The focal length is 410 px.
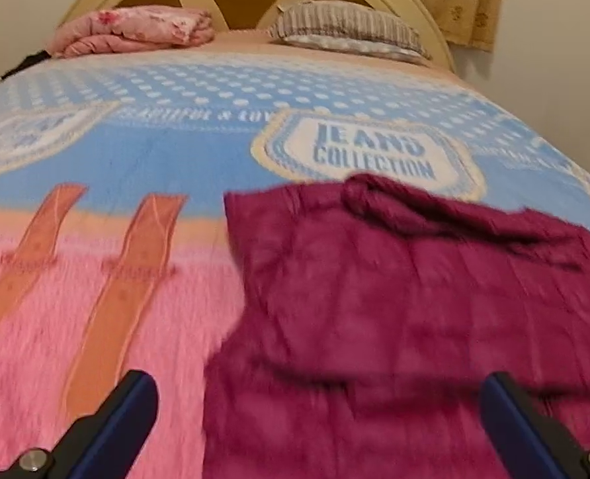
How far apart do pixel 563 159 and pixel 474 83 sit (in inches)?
49.52

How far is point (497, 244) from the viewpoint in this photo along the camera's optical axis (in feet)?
1.12

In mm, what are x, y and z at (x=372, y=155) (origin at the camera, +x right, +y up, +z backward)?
(101, 112, -522)

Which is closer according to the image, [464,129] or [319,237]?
[319,237]

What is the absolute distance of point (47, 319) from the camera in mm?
232

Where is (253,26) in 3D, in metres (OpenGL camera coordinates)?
(-0.182, 0.898, -1.542)

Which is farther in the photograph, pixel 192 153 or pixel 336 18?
pixel 336 18

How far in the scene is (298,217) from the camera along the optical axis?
0.31 m

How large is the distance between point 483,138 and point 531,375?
1.847 ft

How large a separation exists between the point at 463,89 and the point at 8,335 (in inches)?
46.33

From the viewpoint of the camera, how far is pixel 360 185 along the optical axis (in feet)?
1.15

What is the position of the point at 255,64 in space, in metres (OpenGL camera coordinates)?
(-0.104, 0.451, -0.976)

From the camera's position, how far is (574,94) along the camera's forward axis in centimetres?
152.7

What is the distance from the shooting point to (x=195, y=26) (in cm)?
118.1

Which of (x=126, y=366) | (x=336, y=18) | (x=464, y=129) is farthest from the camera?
(x=336, y=18)

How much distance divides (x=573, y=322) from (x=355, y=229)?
19.2cm

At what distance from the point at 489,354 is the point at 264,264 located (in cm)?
15.2

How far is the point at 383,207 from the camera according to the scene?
33.2 cm

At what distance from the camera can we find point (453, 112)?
0.79 meters

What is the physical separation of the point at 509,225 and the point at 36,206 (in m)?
0.47

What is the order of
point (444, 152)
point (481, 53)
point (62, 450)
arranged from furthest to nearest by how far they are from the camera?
point (481, 53)
point (444, 152)
point (62, 450)

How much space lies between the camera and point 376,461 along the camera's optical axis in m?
0.17

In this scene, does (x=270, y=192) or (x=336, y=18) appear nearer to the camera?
(x=270, y=192)
